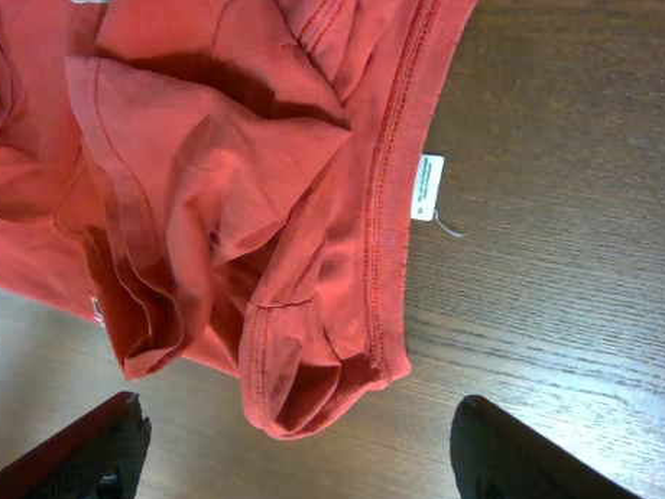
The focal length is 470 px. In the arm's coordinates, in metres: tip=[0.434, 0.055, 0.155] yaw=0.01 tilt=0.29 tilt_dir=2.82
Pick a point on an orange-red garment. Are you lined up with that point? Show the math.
Orange-red garment: pixel (133, 151)
Going straight down, the gripper lands at: (385, 216)
Error right in the image ≈ -0.122 m
Error up in the image ≈ 0.032 m
Image right, in the arm's axes = (cos(yaw), sin(yaw)) = (cos(0.01), sin(0.01)) = (1.000, 0.010)
Image up, in the arm's axes = (-sin(yaw), cos(yaw)) = (-0.010, 1.000)
Move = error right * image right + error up * image up = -0.122 * (1.000, 0.010) + 0.032 * (-0.010, 1.000) = (-0.122, 0.031) m
Target = tip + move = (0.434, 0.055) + (-0.122, 0.031) = (0.312, 0.086) m
Length of the move = sqrt((-0.122)^2 + 0.031^2) = 0.126 m
Lined up (within 0.02 m)? 0.126 >= 0.02, so no
